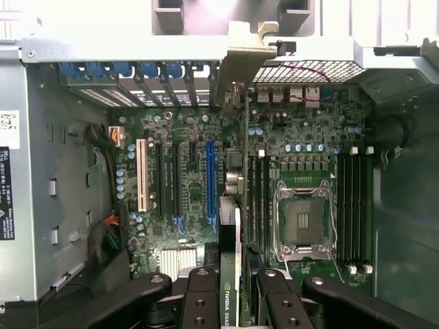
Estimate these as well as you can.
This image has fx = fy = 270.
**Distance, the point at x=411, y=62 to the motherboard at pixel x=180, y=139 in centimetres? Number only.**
23.6

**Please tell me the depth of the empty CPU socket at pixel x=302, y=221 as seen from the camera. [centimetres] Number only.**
33.9

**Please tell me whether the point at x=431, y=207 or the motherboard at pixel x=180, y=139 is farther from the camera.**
motherboard at pixel x=180, y=139

